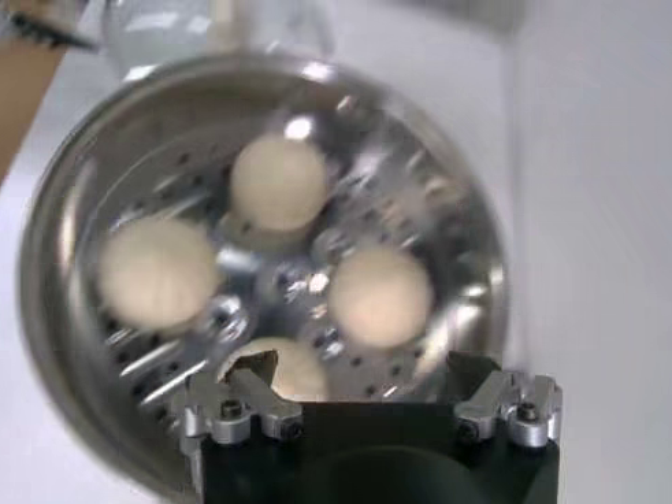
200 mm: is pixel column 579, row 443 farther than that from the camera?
Yes
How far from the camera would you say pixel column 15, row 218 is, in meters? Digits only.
0.451
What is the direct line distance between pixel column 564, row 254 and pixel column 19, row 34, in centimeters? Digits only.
64.0
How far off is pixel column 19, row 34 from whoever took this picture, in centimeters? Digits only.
36.9
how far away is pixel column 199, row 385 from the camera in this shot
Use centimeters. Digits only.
16.8
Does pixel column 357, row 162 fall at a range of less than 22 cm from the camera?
No
